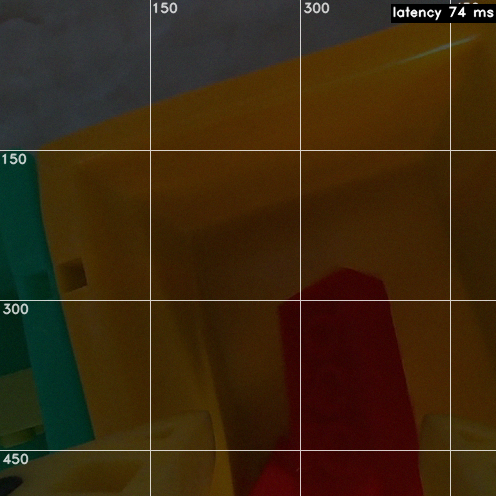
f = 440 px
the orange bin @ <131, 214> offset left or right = Left: 5 centimetres.
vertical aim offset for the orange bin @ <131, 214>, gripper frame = Up: 3 centimetres.
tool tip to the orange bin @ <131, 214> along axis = 5 centimetres.
